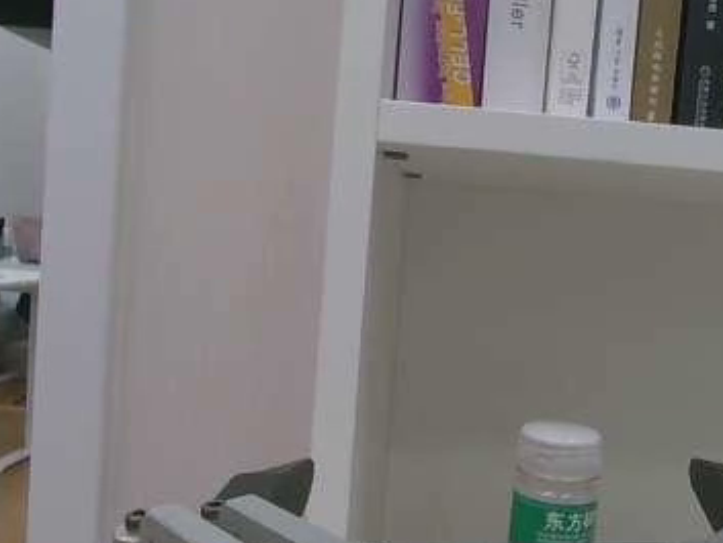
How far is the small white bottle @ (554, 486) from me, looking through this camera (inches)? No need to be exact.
14 in
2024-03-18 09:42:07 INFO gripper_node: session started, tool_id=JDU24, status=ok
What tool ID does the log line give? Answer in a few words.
JDU24
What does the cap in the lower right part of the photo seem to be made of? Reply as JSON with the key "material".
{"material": "plastic"}
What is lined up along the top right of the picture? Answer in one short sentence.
It is a row of books standing on a shelf.
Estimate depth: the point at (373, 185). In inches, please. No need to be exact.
14 in
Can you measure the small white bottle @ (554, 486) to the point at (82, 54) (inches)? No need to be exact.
18 in
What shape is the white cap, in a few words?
A short, round cylinder
